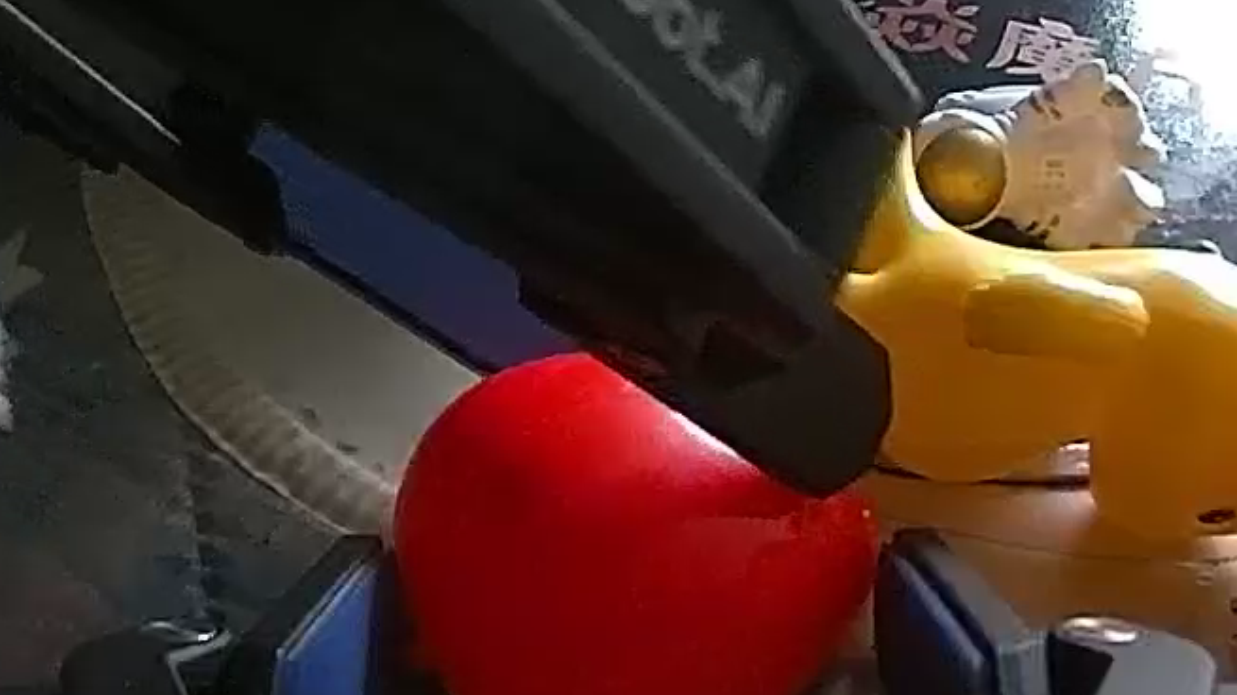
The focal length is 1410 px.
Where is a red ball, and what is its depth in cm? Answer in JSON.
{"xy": [620, 597], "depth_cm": 12.9}
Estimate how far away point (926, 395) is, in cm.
17.1
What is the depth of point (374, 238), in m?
0.16
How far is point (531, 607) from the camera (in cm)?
13.1
